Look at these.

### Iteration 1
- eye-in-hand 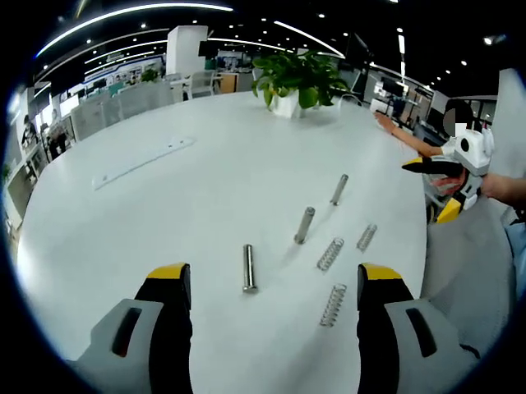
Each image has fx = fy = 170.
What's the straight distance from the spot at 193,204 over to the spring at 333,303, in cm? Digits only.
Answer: 23.7
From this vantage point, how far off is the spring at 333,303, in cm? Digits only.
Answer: 15.7

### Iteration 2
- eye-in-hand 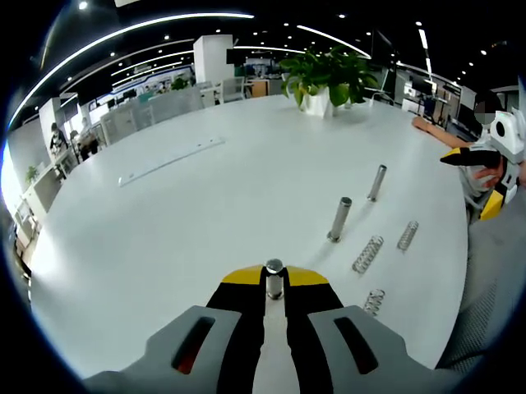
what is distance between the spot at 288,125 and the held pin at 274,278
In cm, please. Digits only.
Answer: 49.0
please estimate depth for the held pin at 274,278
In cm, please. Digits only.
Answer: 11.0
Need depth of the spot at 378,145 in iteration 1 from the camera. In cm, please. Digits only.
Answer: 56.8

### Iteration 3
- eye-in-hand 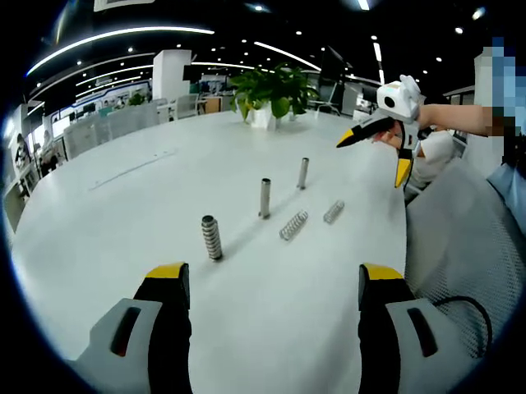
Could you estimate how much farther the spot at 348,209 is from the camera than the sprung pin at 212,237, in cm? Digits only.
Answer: 11.5
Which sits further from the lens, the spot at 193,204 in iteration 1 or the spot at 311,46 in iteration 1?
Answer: spot at 311,46 in iteration 1

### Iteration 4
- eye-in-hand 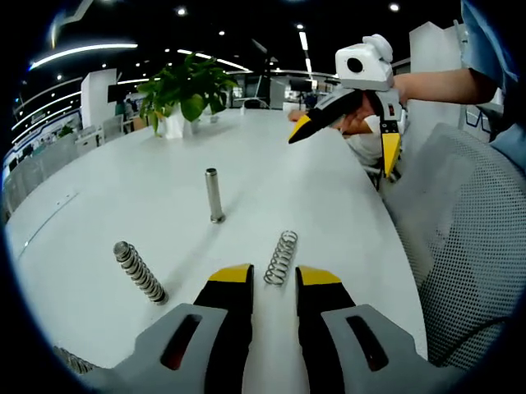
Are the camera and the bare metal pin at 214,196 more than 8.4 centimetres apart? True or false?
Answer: true

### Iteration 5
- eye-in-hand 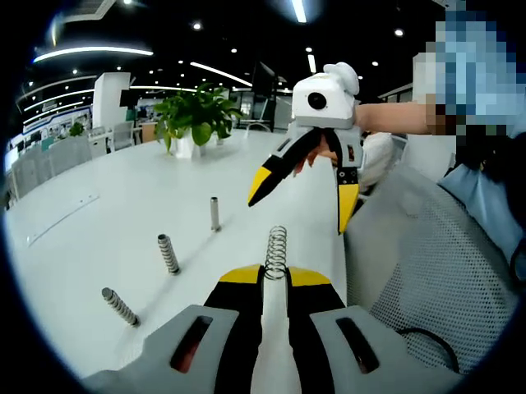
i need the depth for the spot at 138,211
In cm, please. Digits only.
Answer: 27.6
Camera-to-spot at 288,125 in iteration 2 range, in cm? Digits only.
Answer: 51.7
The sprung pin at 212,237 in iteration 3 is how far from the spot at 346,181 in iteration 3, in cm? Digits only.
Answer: 30.7
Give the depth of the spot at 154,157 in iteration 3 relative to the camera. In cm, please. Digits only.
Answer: 40.5
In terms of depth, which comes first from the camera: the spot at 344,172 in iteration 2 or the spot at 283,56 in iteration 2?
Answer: spot at 344,172 in iteration 2
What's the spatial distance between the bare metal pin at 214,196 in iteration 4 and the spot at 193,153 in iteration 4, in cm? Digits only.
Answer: 26.5
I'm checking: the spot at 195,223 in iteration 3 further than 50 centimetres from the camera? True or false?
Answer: false
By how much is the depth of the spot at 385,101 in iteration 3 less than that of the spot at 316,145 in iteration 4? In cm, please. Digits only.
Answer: 24.9
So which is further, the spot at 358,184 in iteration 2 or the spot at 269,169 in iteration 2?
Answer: spot at 269,169 in iteration 2
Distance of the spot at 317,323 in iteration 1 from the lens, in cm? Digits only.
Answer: 13.9
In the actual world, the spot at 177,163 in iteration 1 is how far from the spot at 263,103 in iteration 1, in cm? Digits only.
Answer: 63.6
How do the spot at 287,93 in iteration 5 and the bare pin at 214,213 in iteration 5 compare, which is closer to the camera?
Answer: bare pin at 214,213 in iteration 5
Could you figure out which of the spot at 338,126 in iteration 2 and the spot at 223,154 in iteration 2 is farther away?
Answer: spot at 338,126 in iteration 2
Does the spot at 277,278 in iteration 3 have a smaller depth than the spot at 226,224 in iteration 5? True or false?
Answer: true
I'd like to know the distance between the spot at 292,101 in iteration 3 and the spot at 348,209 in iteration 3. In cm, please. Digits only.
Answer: 57.3
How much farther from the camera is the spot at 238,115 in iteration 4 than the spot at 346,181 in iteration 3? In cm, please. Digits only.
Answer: 69.0
